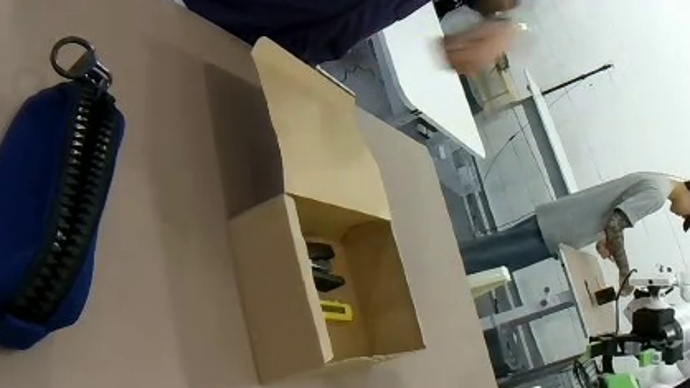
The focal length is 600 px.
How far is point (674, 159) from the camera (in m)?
3.832
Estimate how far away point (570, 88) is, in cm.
418.5
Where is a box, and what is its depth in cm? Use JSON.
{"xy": [299, 169], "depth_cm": 64.1}
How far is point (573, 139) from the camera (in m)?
4.143
